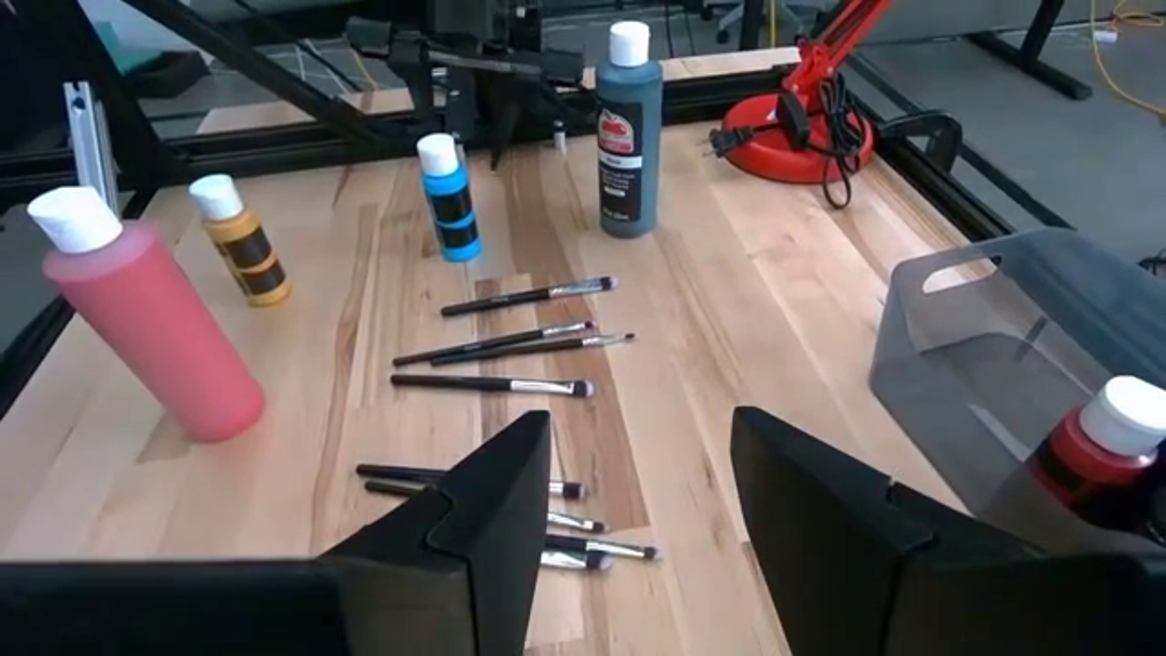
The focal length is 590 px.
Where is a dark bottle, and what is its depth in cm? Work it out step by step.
Position in the image: (629, 75)
Edges: (598, 130), (660, 130)
Apparent span = 660 - 598 = 62 px
Real span: about 4.7 cm
Distance from the camera = focal length * real span / apparent span = 590 * 4.7 / 62 = 44.7 cm
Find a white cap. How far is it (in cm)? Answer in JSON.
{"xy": [70, 212], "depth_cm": 27.3}
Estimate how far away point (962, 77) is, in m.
2.64
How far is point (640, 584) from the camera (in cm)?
29.9
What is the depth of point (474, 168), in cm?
60.1
